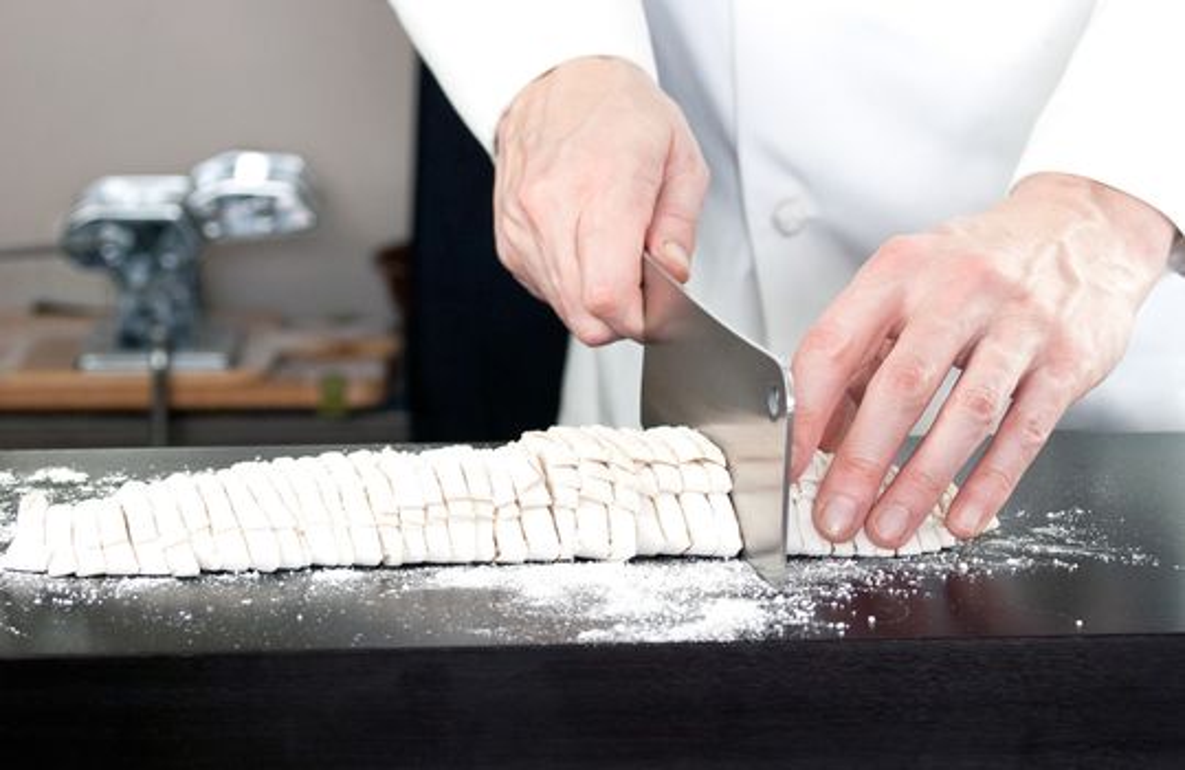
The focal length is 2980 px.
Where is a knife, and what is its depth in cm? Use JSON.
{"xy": [722, 408], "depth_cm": 116.9}
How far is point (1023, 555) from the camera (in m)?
1.151
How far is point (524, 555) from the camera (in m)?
1.134
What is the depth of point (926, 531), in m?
1.165
